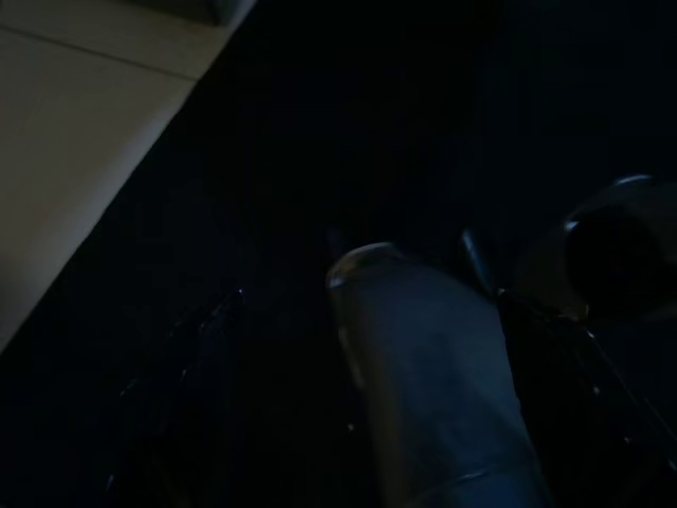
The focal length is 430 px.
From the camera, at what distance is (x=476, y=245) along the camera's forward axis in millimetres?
637

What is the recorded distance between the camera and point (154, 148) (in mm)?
656

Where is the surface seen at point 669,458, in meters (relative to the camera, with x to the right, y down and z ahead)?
(0.048, 0.031, 0.061)

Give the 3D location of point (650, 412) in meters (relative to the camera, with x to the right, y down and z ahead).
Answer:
(0.051, 0.027, 0.068)

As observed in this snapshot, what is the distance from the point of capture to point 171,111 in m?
0.659

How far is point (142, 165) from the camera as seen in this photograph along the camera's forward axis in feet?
2.152

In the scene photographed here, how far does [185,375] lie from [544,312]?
2.92 inches

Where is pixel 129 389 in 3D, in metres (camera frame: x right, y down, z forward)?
(-0.038, 0.025, 0.074)

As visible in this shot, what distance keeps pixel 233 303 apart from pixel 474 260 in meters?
0.577

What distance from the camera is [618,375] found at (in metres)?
0.073

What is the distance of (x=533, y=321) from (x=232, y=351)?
2.63 inches

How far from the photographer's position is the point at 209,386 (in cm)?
8.1

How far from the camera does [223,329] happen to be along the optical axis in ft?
0.302

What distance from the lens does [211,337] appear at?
0.283ft

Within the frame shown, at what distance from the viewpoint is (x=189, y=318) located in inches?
3.49

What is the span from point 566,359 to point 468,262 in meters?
0.572
